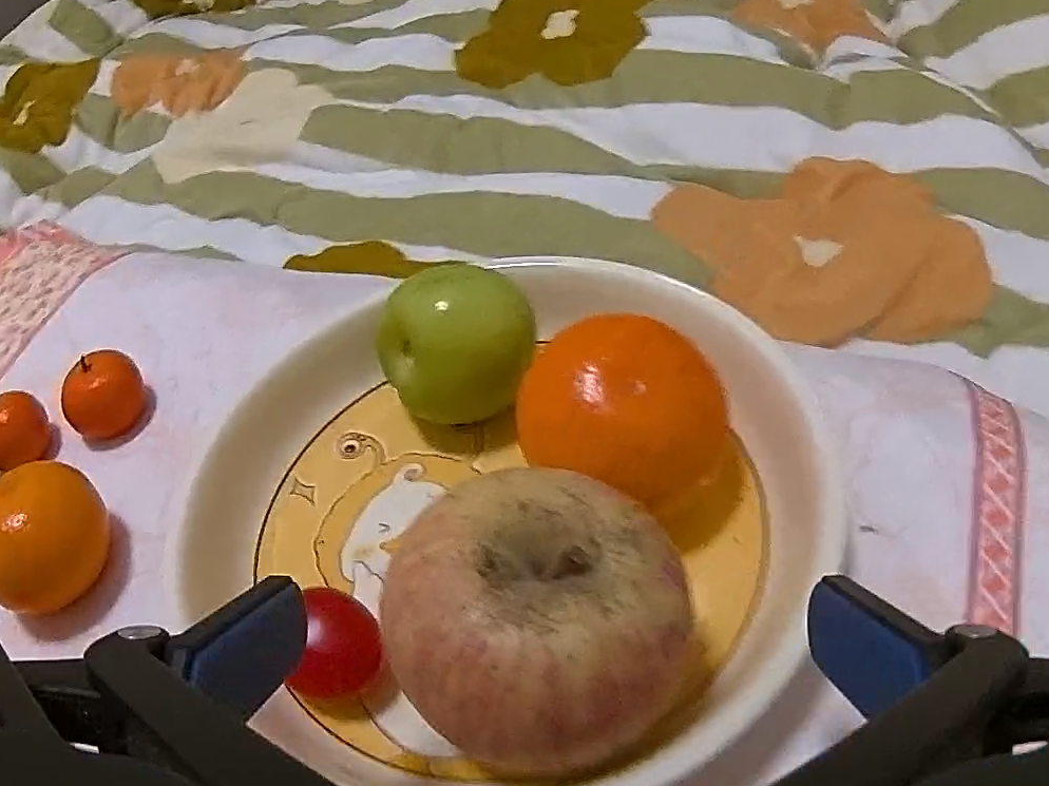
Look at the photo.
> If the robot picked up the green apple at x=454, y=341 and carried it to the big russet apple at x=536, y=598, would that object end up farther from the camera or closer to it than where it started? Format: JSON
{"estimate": "closer"}
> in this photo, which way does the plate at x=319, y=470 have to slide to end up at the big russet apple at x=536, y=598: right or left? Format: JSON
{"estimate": "right"}
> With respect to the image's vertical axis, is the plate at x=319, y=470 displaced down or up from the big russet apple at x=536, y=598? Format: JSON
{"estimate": "up"}
